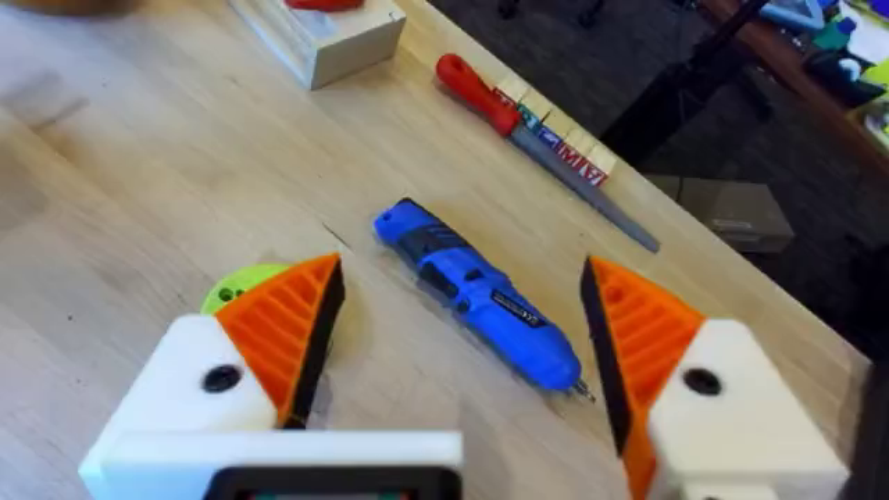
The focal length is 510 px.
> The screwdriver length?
approx. 22.9 cm
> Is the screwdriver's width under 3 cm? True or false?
false
